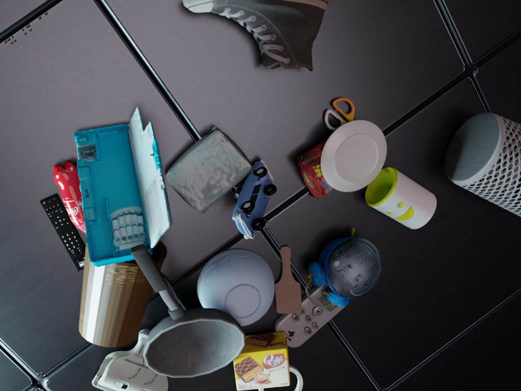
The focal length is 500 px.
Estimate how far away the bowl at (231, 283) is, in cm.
92.1
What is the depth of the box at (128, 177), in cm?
76.9
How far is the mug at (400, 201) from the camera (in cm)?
94.1
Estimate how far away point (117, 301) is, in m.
0.778
